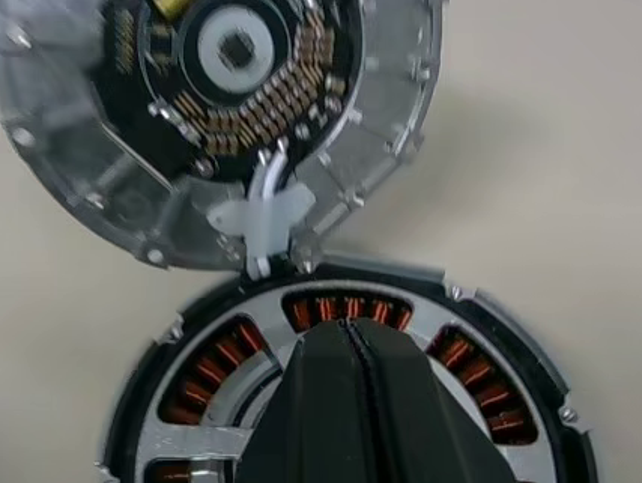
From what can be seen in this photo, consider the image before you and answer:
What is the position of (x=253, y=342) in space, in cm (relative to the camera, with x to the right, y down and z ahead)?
(-1.3, 2.0, 11.4)

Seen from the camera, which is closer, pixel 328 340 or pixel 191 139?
pixel 328 340

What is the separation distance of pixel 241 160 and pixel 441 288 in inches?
1.88

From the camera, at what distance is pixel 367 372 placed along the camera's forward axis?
7.5 centimetres

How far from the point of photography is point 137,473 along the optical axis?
0.353ft

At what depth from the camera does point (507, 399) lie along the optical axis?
11.4cm

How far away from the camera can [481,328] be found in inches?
4.52

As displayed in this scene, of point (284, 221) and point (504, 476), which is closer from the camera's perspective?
point (504, 476)

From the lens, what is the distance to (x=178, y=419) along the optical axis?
111mm

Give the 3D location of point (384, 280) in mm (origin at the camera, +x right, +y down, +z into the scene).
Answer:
(13, 8, 119)

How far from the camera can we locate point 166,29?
11.4 cm

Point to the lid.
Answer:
(208,78)

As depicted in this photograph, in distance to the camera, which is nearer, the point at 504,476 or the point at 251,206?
the point at 504,476

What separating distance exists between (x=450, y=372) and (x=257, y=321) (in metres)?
0.04

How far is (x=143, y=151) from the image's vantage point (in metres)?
0.12

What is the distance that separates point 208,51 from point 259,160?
2.3cm

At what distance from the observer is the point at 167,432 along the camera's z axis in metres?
0.11
